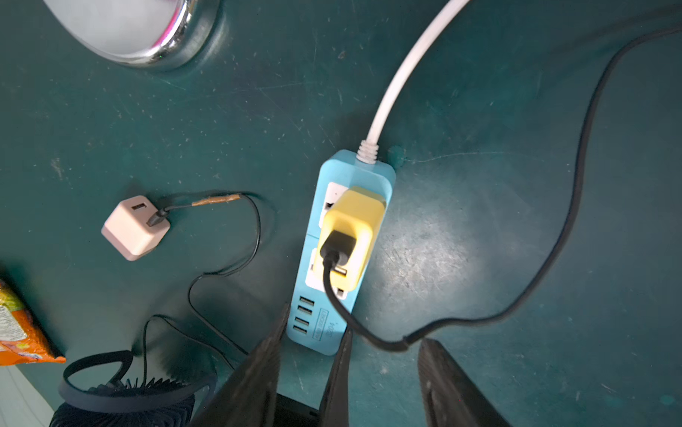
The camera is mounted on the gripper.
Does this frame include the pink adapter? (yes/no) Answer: Yes.
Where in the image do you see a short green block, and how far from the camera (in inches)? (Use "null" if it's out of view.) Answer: null
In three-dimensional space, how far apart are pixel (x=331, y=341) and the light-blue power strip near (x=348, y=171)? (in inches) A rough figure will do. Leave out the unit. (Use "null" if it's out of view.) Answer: 5
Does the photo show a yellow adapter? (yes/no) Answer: Yes.
